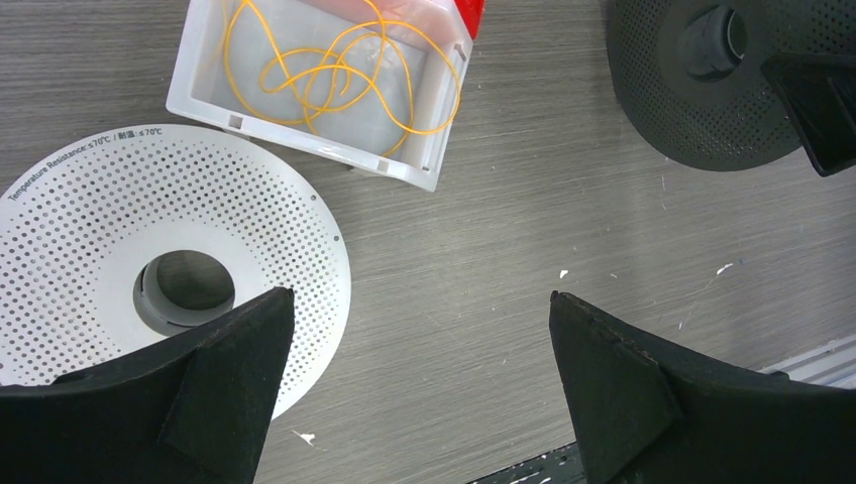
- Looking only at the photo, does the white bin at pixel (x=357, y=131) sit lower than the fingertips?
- No.
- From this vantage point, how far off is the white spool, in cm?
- It's roughly 24.2 cm from the lens.
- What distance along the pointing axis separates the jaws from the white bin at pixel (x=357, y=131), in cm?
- Around 20.7 cm forward.
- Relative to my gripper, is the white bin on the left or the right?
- Left!
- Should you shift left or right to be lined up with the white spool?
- Should be left.
